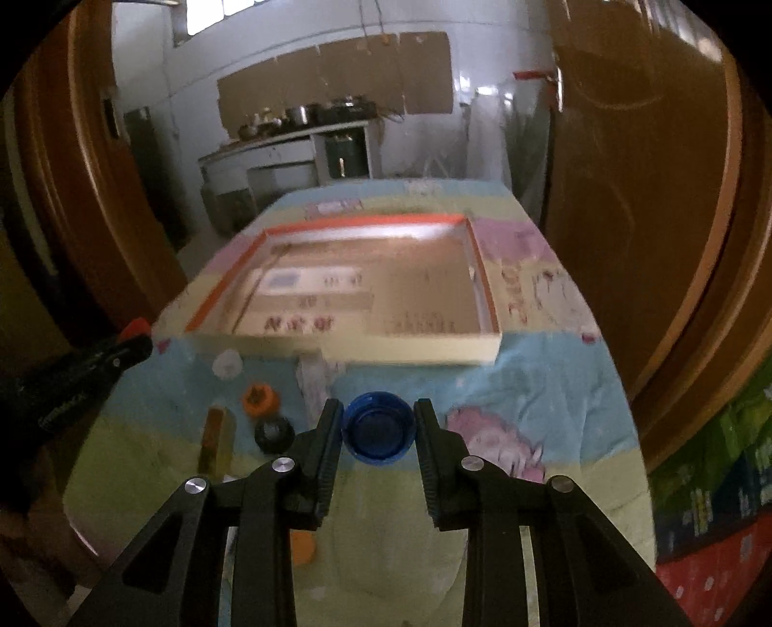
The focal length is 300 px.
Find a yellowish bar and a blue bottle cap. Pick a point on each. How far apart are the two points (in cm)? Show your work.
Yellowish bar: pixel (216, 442), depth ≈ 18.6 cm
Blue bottle cap: pixel (379, 427), depth ≈ 11.9 cm
Offset across the image ≈ 12.9 cm
Depth offset = 18.6 - 11.9 = 6.7 cm
Straight-line distance = √(offset across the image² + depth offset²) = √(12.9² + 6.7²) = 14.5 cm
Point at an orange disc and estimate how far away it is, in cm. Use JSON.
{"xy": [303, 548], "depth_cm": 13.4}
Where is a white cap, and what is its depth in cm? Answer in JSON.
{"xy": [227, 363], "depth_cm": 25.1}
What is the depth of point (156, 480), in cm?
17.2
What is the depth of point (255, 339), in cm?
24.2
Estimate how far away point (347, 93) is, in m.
1.591
